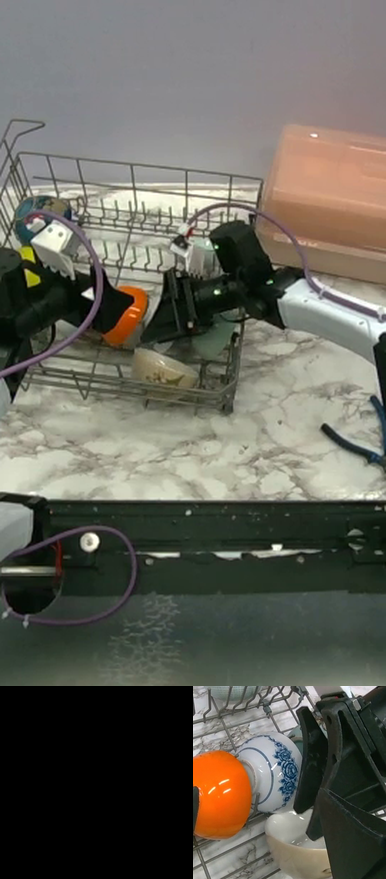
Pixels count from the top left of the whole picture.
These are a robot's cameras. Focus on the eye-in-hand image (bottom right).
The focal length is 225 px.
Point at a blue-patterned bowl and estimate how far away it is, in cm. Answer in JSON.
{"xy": [269, 771], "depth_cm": 27.5}
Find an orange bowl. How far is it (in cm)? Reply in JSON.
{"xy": [212, 793], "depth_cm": 25.0}
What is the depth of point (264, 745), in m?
0.288
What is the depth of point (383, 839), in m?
0.067
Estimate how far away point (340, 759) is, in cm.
19.0
